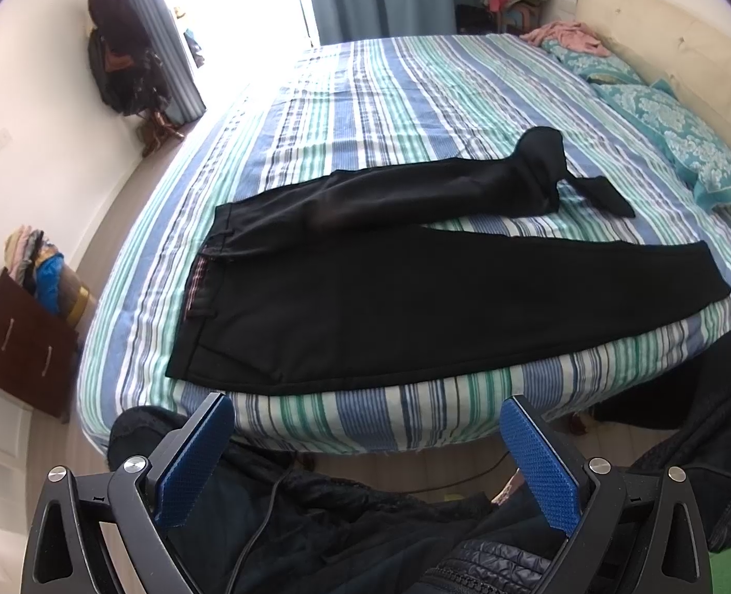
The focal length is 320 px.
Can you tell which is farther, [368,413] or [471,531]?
[368,413]

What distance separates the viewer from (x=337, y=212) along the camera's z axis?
0.413 metres

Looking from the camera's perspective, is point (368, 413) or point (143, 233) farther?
point (143, 233)

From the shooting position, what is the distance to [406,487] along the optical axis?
0.612 meters

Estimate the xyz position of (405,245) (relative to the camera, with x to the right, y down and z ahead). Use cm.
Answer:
(5.0, -6.5, 39.9)

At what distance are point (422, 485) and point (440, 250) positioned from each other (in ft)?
1.703

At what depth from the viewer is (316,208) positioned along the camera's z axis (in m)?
0.417

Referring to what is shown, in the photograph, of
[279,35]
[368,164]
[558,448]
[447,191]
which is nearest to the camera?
[558,448]

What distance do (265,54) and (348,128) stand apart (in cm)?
255.8

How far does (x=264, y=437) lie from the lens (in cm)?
31.6

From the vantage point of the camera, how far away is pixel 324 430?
1.016 ft

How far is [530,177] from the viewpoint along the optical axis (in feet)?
1.451

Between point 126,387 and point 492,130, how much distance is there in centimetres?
84.3

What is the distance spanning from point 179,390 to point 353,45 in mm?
1594

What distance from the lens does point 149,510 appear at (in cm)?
4.9

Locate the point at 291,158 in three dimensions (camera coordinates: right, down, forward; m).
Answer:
(-0.154, -0.291, 0.614)

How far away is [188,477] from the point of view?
70mm

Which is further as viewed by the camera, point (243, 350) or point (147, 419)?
point (243, 350)

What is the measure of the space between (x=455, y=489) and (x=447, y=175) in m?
0.629

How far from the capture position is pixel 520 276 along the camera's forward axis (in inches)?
14.05

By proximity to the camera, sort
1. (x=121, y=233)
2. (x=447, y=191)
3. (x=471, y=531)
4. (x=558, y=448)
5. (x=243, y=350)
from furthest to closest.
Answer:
(x=121, y=233) > (x=447, y=191) > (x=243, y=350) > (x=471, y=531) > (x=558, y=448)

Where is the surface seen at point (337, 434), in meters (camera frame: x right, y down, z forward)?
(-0.029, 0.142, 0.311)

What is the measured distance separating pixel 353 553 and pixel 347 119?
2.620 ft
